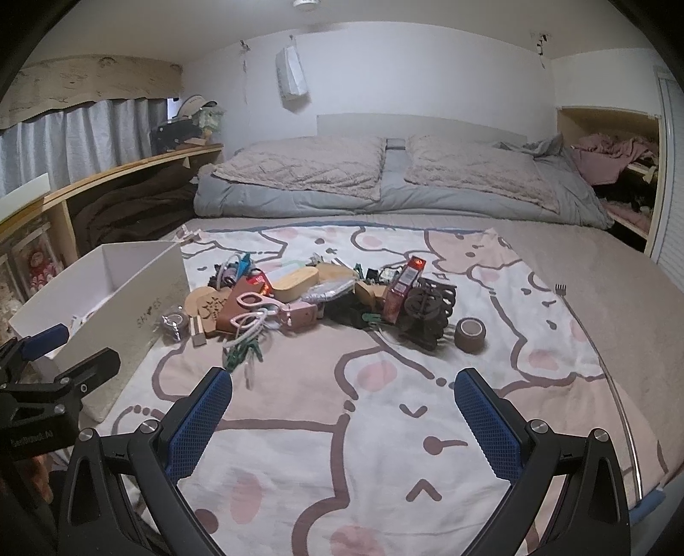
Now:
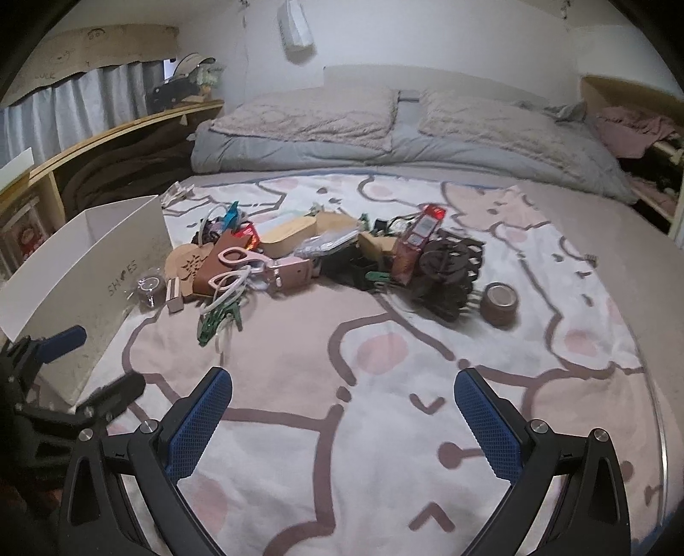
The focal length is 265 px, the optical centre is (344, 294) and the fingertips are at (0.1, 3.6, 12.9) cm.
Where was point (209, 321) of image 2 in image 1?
[234, 354]
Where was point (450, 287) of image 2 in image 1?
[428, 323]
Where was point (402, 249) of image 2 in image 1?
[390, 295]
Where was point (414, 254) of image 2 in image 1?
[400, 298]
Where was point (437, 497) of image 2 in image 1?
[426, 476]
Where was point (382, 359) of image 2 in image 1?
[378, 380]
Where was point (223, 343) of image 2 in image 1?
[249, 371]
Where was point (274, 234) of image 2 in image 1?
[284, 282]
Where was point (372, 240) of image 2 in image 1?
[366, 287]
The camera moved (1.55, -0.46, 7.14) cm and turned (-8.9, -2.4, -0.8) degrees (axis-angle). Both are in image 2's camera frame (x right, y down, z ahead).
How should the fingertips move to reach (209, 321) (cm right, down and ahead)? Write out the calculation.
In image 1: (234, 354)
Lens distortion: too large to triangulate
Depth ≈ 25.5 cm
Right of the camera ≈ -14.4 cm
Down from the camera ≈ 2.9 cm
Offset = (right, down, depth) - fingertips = (-14.4, 2.9, 25.5) - (0.1, 3.6, 12.9) = (-14.5, -0.7, 12.6) cm
If I closed now, would that point be between the fingertips? no
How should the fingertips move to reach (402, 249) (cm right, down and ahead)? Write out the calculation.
In image 1: (390, 295)
Lens distortion: small
With the camera's turn undone = (390, 295) rotated by (8.9, 2.4, 0.8) degrees = (402, 254)
Parallax in y = 254 - 249 = 5 px, too small to triangulate
Depth ≈ 24.9 cm
Right of the camera ≈ 5.6 cm
Down from the camera ≈ -4.4 cm
Offset = (right, down, depth) - fingertips = (5.6, -4.4, 24.9) - (0.1, 3.6, 12.9) = (5.5, -8.0, 12.0) cm
If I closed now, would that point be between the fingertips? no
